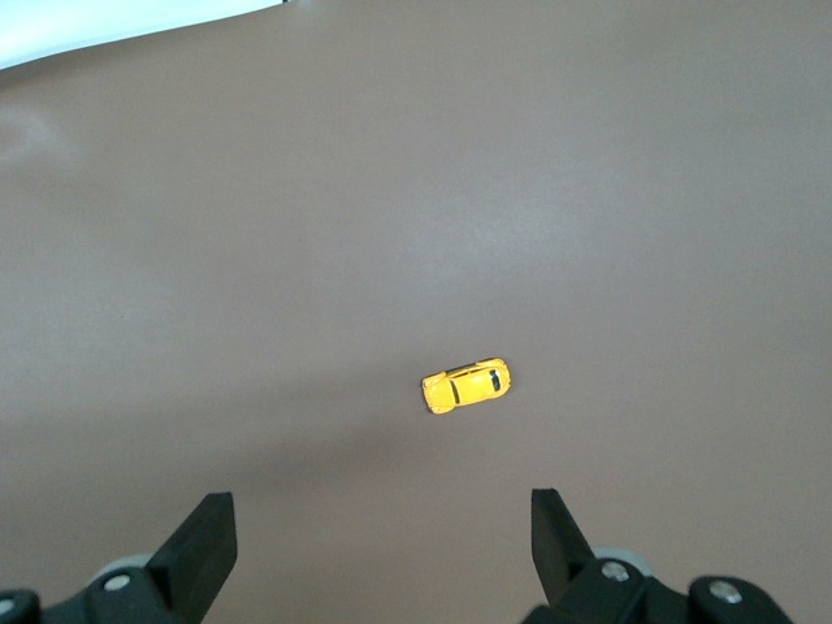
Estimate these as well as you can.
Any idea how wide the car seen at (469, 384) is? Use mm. 45 millimeters
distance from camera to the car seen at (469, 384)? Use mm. 604 millimeters
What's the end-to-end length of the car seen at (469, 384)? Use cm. 10.6 centimeters
